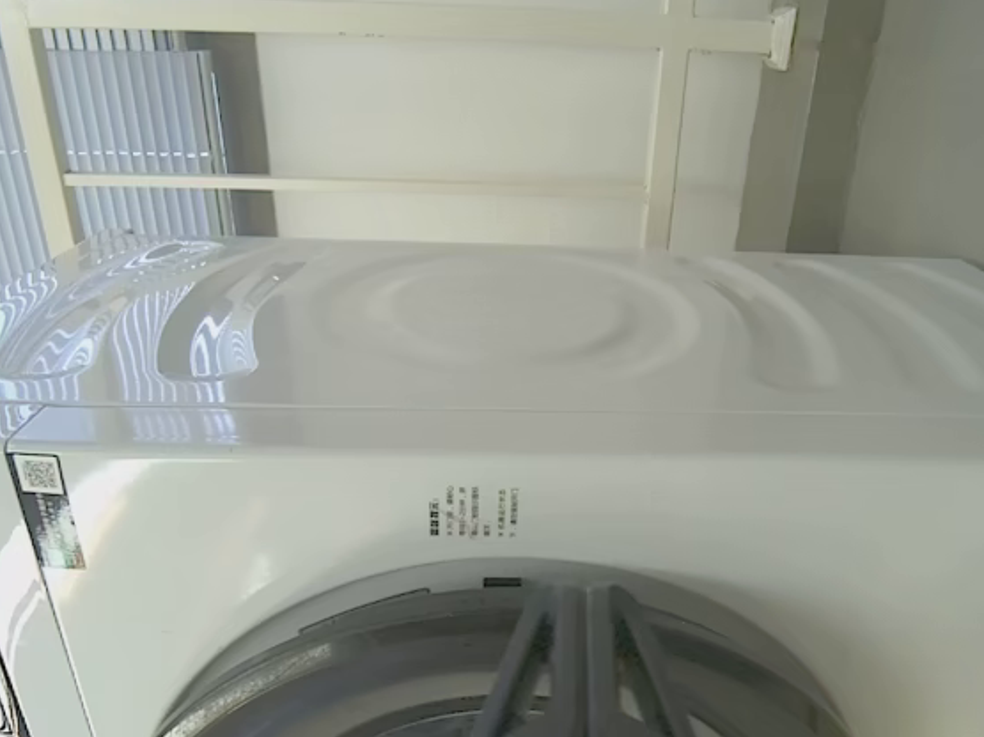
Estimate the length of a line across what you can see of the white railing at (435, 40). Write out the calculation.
Real span ≈ 95.3 cm
Edge pixels: (0, 40), (793, 40)
Span in pixels = 793 - 0 = 793 px
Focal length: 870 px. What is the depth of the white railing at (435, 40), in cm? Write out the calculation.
Distance from the camera = focal length · real span / span in pixels = 870 · 95.3 / 793 = 104.6 cm
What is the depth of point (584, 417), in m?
0.452
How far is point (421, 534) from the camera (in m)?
0.434
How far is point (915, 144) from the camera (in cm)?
92.8
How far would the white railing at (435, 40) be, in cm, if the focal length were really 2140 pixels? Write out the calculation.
Distance from the camera = focal length · real span / span in pixels = 2140 · 95.3 / 793 = 257.2 cm
